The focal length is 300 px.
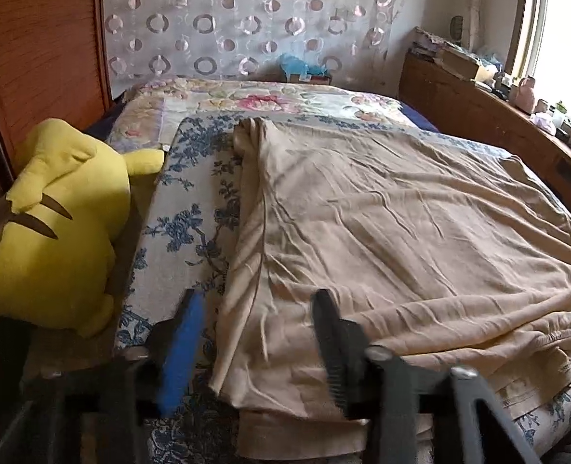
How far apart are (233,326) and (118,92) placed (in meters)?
2.199

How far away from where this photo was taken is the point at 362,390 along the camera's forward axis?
6.8 cm

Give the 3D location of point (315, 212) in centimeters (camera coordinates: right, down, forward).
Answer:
(2.3, -1.5, 22.9)

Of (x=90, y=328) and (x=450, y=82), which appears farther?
(x=450, y=82)

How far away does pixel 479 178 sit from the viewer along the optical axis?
344mm

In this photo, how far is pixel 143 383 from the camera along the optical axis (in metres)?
0.066

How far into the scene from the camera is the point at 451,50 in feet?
4.908

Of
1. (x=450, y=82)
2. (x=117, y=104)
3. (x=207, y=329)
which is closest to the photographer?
(x=207, y=329)

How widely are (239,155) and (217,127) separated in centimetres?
7.3

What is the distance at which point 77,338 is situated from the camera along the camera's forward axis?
343 millimetres

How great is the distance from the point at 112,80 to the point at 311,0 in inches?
58.93

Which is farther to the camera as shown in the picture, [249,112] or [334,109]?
[334,109]

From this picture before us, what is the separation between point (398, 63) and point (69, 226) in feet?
7.922

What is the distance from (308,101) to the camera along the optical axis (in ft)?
3.954

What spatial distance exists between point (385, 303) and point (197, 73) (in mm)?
2075

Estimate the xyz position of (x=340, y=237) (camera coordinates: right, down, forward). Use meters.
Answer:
(0.041, 0.004, 0.220)

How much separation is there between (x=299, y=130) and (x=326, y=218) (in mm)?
166

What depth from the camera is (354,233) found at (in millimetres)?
227

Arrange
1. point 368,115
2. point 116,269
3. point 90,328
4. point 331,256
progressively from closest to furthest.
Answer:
point 331,256 → point 90,328 → point 116,269 → point 368,115

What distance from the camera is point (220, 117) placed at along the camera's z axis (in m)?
0.358

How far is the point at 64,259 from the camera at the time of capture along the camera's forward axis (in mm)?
325

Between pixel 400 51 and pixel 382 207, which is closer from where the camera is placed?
pixel 382 207

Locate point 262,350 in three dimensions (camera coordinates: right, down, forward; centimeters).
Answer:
(-1.1, 6.1, 14.6)
